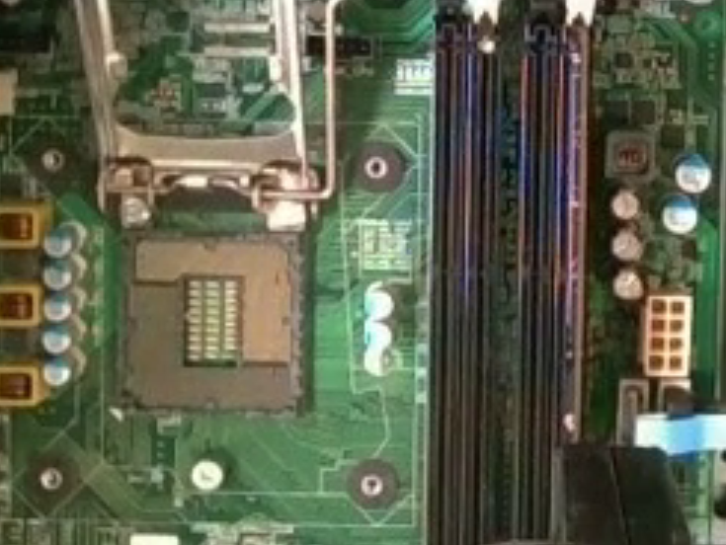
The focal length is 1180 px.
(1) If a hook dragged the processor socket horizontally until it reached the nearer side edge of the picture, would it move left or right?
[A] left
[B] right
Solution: A
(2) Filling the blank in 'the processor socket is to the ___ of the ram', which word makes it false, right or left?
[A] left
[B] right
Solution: B
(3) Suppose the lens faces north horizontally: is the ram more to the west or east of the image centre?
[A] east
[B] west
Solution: A
